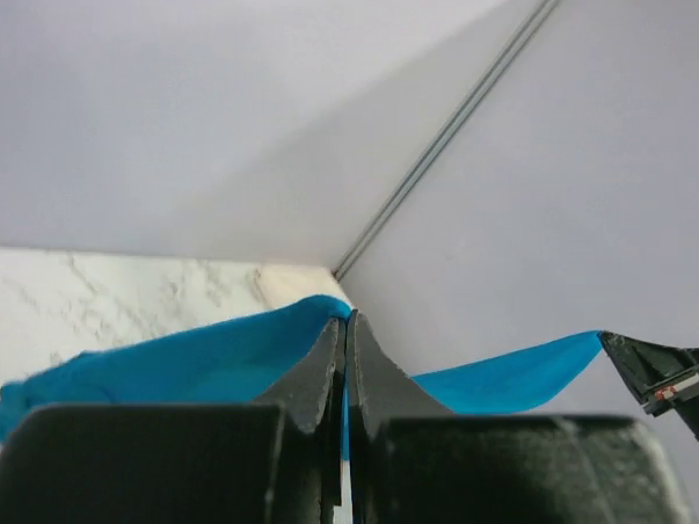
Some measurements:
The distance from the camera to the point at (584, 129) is 34.8 inches.
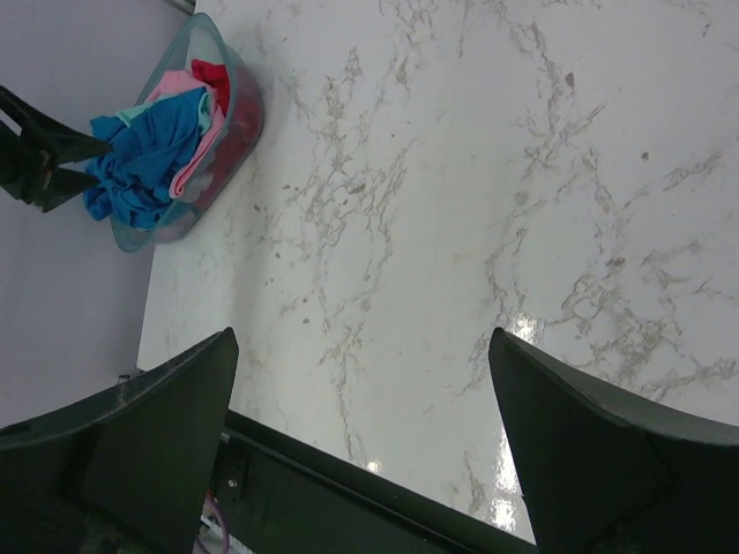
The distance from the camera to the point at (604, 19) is 14.6 inches.
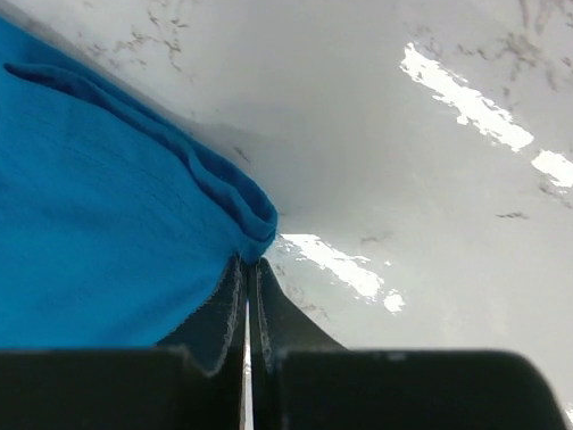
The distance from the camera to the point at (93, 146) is 6.0 inches.
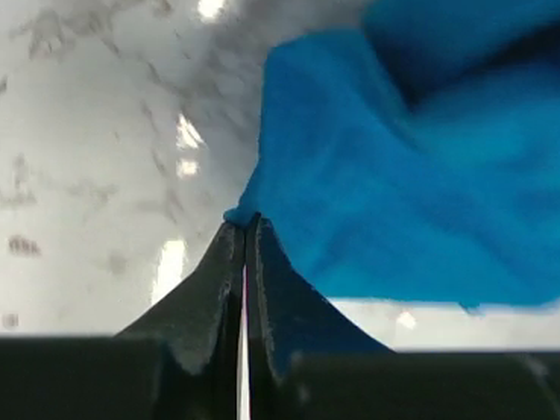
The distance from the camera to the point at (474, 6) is 5.9 inches.
